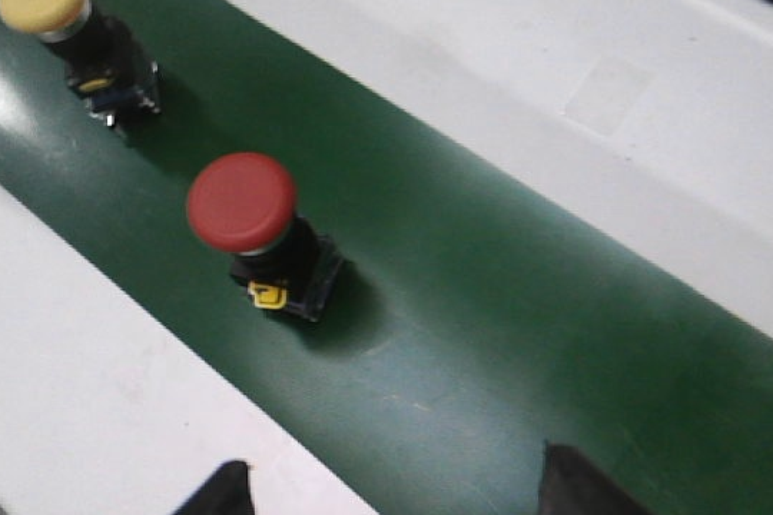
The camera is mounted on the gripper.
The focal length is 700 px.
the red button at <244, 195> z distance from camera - 23.8 centimetres
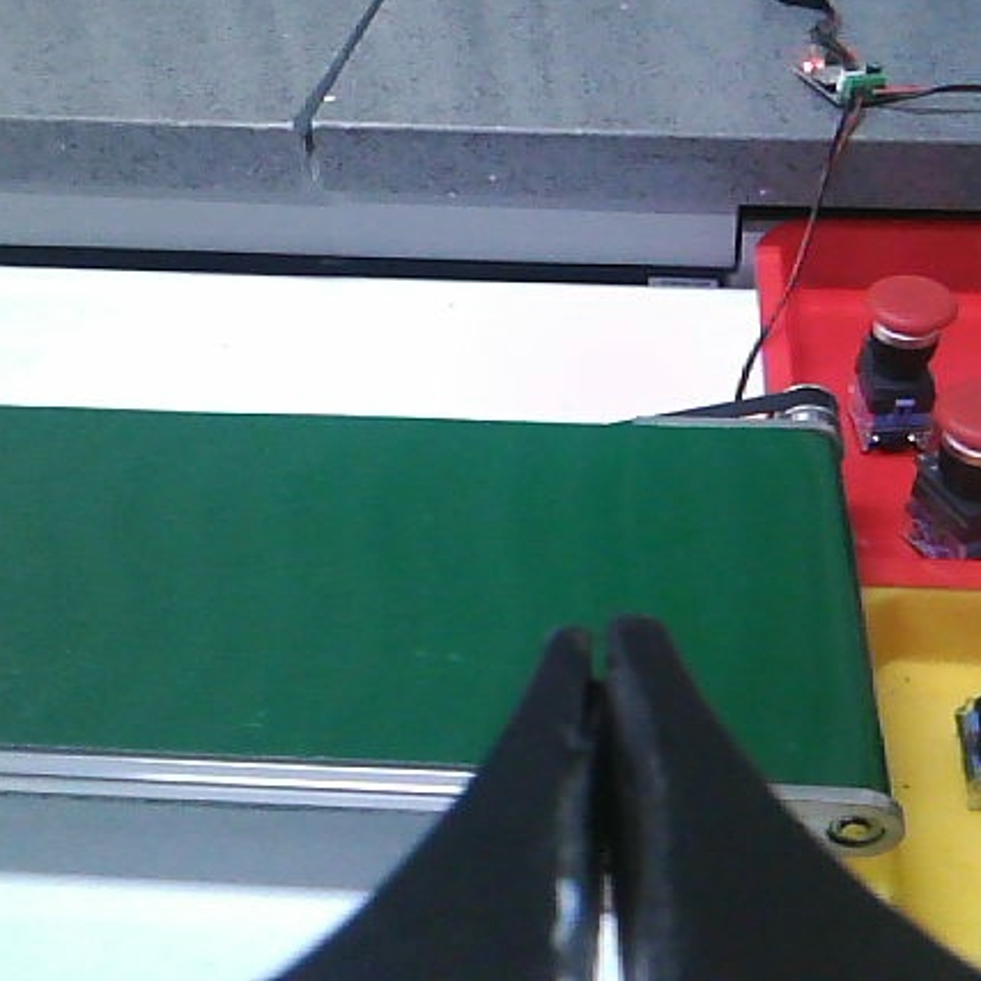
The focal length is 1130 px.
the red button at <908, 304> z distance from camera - 47.1 centimetres
